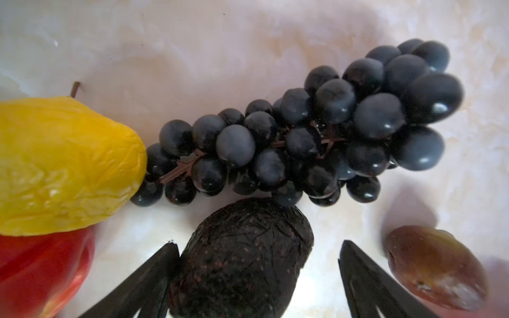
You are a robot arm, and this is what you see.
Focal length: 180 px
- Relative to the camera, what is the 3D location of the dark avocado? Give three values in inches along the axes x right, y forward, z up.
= (-0.2, 3.0, -1.7)
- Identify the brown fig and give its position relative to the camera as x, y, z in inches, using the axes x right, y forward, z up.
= (4.5, 4.5, -2.6)
